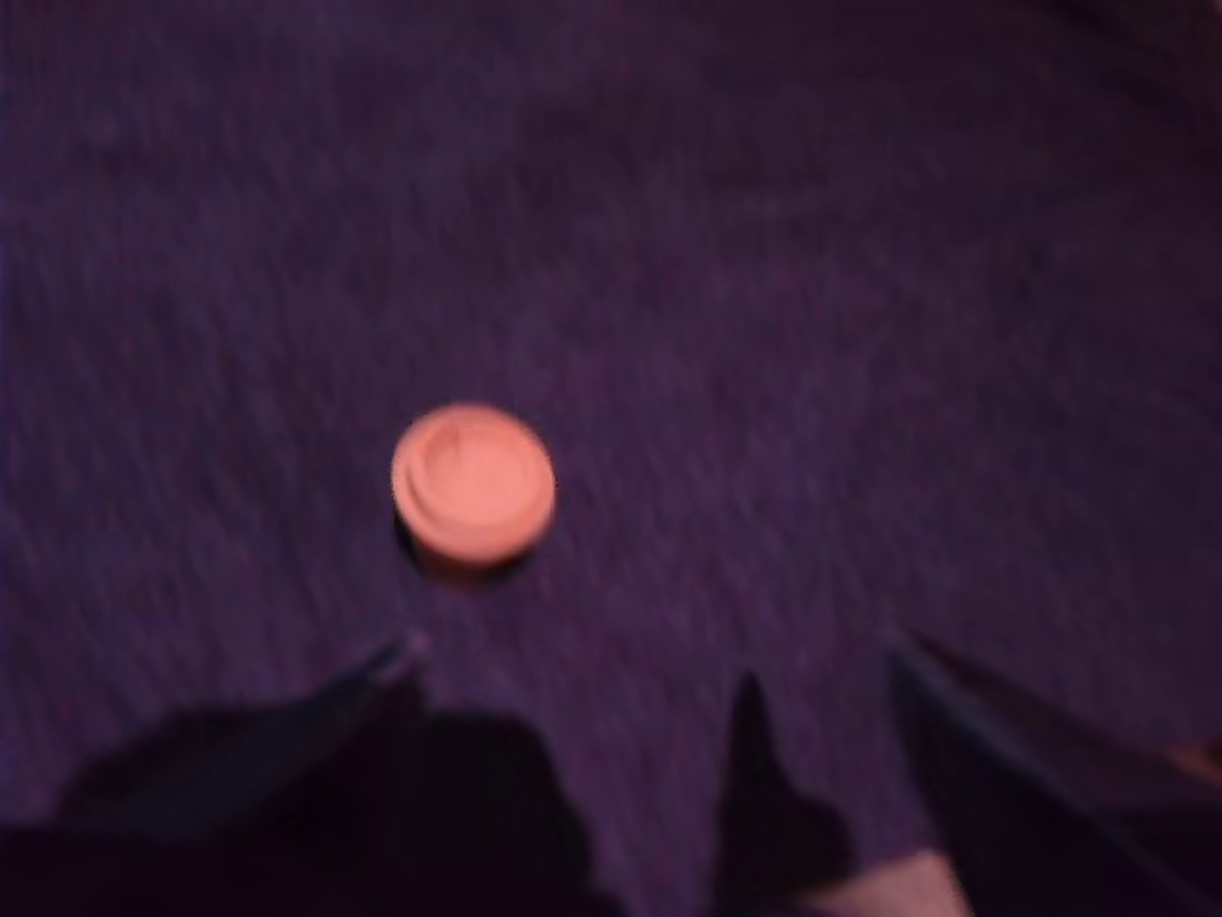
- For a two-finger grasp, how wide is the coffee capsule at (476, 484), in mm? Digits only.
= 30
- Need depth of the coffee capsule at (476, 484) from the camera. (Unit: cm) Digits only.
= 16.0
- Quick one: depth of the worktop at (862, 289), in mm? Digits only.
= 265
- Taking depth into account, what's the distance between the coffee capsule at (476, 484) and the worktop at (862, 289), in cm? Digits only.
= 15.7
